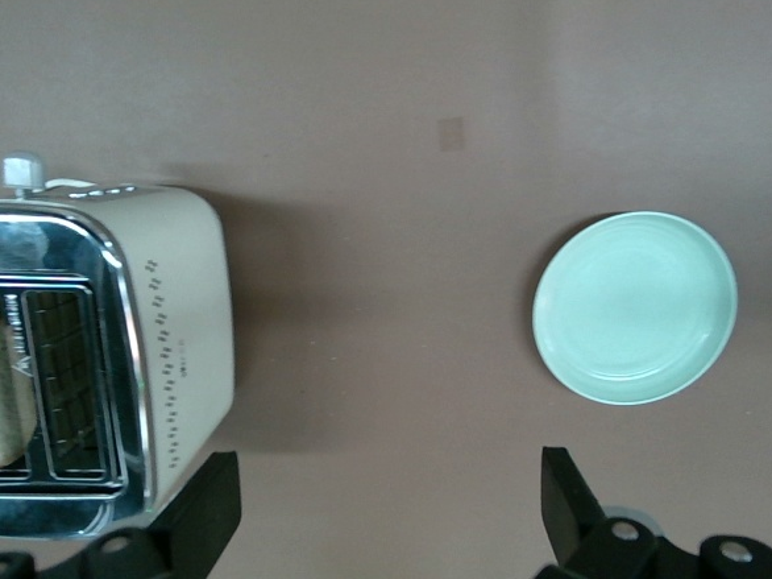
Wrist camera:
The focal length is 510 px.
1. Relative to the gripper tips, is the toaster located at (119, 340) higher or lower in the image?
The toaster located at (119, 340) is higher in the image.
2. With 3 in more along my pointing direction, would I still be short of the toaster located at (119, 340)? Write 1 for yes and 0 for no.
1
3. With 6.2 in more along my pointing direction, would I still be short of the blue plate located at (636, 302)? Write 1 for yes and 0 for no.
1
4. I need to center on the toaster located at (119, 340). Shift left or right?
Left, that's it.
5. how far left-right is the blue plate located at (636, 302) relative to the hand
Around 0.223 m to the right.
